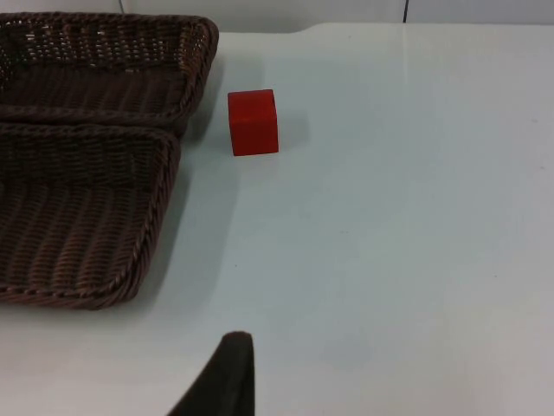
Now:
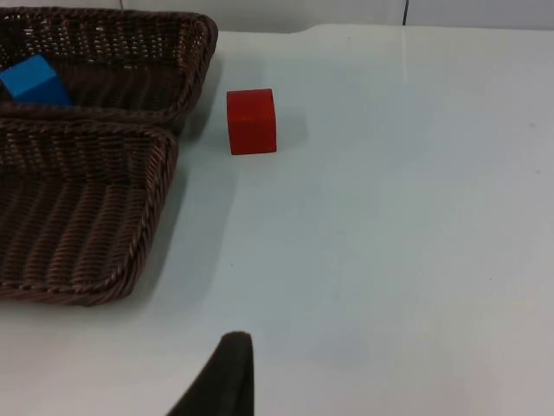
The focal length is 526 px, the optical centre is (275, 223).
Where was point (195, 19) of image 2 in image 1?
[196, 22]
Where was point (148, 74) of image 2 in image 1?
[149, 77]
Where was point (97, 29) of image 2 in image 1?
[98, 33]
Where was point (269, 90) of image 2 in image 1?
[270, 91]
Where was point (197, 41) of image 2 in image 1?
[198, 43]
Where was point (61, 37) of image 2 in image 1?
[63, 42]
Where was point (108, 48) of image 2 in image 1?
[110, 52]
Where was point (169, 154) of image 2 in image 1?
[171, 157]
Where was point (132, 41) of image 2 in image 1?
[133, 44]
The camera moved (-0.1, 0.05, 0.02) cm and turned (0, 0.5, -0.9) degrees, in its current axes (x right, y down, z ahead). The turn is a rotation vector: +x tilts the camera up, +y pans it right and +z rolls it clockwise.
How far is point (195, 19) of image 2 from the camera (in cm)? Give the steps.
Same point in image 1: (196, 22)
Lens distortion: small
Without the rotation = (196, 22) rotated by (0, -0.5, 0.9) degrees = (194, 20)
Disparity in x = 194 − 195 = -1 px, too small to triangulate
Estimated depth ≈ 62.3 cm
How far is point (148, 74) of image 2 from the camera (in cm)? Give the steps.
Same point in image 1: (149, 77)
Lens distortion: small
Without the rotation = (149, 77) rotated by (0, -0.5, 0.9) degrees = (146, 75)
Disparity in x = 146 − 148 = -2 px, too small to triangulate
Estimated depth ≈ 64.9 cm
